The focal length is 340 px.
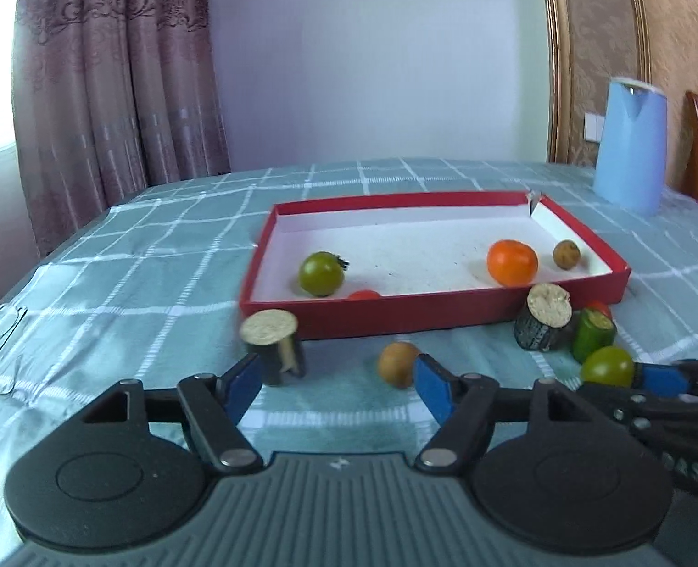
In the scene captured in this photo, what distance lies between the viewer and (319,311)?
20.9 centimetres

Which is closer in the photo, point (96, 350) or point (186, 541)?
point (186, 541)

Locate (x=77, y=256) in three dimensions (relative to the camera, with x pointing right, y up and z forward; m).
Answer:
(-0.384, 0.037, 0.373)

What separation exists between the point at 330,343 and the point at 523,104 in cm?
113.4

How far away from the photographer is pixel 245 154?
126.8cm

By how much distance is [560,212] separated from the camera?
33.1 centimetres

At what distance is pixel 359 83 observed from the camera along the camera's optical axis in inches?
40.96

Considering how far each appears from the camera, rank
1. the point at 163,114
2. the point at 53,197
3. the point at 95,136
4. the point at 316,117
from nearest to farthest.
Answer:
the point at 53,197 < the point at 95,136 < the point at 163,114 < the point at 316,117

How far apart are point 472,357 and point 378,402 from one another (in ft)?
0.226

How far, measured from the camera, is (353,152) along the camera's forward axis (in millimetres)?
1180

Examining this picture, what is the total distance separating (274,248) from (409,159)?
0.442 metres

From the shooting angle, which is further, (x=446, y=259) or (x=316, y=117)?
(x=316, y=117)

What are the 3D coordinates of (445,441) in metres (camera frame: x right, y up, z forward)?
(0.020, -0.033, 0.065)

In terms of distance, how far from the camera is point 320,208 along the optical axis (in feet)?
1.207

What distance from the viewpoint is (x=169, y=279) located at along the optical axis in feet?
0.997

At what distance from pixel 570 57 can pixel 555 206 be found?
84.0 cm

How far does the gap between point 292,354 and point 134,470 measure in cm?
14.0

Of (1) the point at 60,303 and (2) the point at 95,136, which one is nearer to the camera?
(1) the point at 60,303

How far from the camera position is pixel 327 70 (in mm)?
1034

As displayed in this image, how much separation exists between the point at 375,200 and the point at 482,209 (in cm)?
12.9

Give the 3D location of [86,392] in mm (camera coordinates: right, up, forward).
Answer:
(-180, -77, 176)

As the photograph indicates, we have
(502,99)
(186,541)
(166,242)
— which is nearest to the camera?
(186,541)

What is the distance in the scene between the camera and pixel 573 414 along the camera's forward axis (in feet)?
0.233
